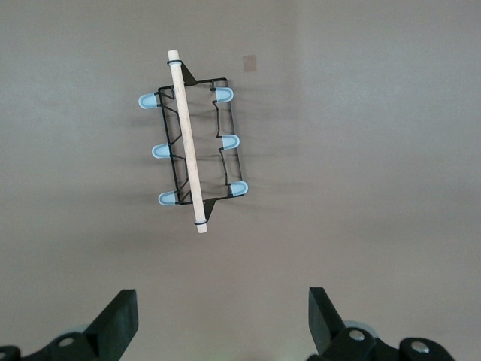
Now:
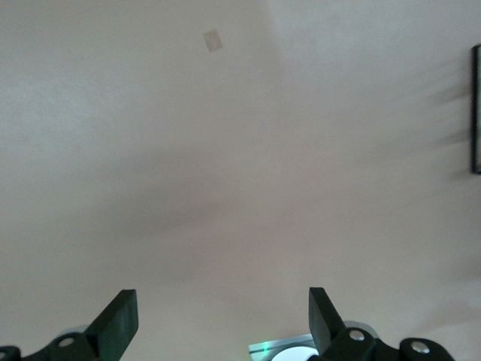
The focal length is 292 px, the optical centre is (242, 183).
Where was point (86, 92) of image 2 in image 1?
[125, 76]
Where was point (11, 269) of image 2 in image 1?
out of view
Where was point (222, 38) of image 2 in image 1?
[258, 64]
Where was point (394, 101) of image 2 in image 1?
[389, 153]
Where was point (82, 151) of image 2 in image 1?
[103, 127]
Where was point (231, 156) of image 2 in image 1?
[239, 166]
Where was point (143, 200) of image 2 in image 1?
[146, 187]
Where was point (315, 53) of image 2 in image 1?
[331, 96]
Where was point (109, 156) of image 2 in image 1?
[127, 139]
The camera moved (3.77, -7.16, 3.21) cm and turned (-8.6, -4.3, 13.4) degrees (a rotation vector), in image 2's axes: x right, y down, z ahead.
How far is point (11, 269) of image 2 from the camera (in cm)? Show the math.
In image 1: out of view, so can't triangulate
Estimated depth ≈ 60.5 cm
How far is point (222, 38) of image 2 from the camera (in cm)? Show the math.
In image 1: (258, 64)
Lens distortion: small
Without the rotation = (258, 64) rotated by (8.6, 4.3, -13.4) degrees = (246, 6)
Disparity in y = 6 - 38 = -32 px
Pixels from centre = 6 - 183 = -177 px
Depth = (focal length * move down - pixels from centre * move ahead) / disparity = (292 * (-7.16) - (-177) * 3.21) / (-32) = (-2090.72 - (-568.17)) / (-32) = -1522.55 / (-32) = 47.6 cm
